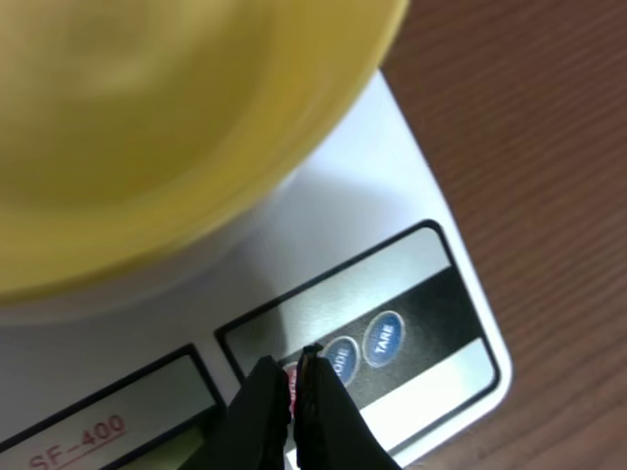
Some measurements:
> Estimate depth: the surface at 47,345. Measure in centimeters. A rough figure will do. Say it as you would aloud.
ten centimetres
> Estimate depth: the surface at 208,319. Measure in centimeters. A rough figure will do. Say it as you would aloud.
ten centimetres
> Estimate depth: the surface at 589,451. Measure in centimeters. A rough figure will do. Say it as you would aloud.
fifteen centimetres
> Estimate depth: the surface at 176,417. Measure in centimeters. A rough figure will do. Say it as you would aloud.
ten centimetres
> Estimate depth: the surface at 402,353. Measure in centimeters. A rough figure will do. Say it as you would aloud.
twelve centimetres
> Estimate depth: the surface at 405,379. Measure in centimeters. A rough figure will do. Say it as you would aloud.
twelve centimetres
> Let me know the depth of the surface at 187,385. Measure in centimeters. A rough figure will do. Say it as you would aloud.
ten centimetres
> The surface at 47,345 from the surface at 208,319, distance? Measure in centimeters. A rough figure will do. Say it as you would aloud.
four centimetres
